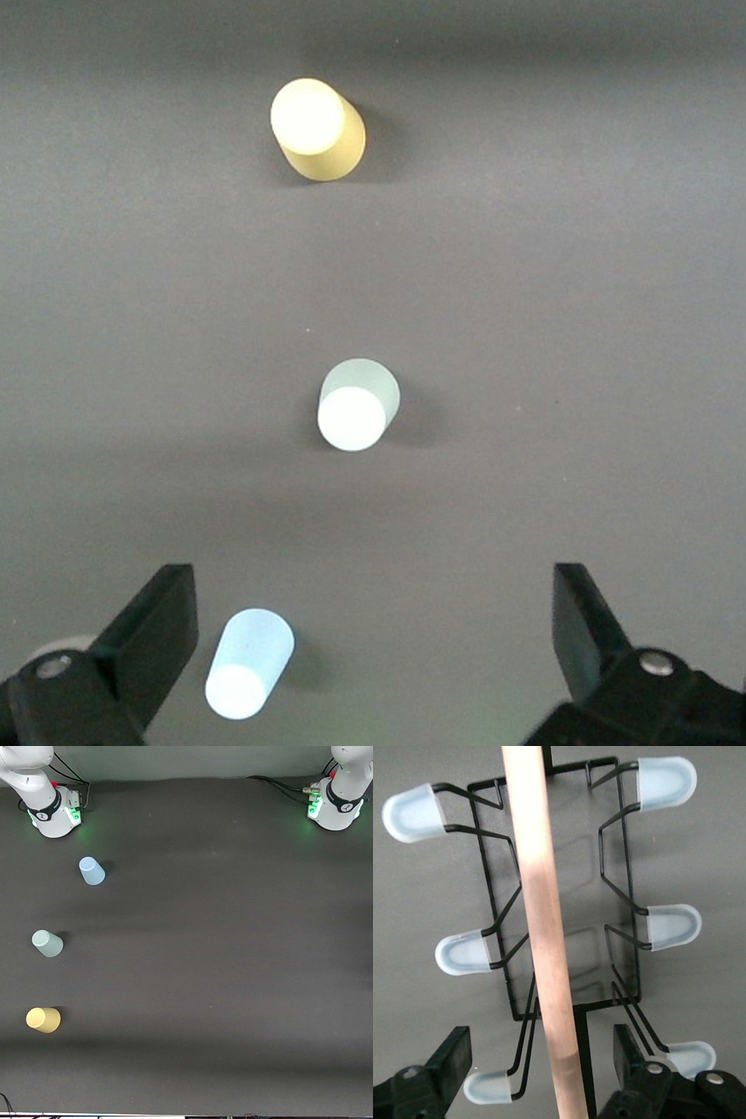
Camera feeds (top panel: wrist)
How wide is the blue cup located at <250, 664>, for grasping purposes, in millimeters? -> about 68 mm
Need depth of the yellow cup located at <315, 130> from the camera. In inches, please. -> about 18.4 in
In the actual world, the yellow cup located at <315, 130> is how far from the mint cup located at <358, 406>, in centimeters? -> about 22.1 cm
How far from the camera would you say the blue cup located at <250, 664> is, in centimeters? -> about 56.8 cm
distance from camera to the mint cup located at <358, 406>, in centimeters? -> about 50.5 cm
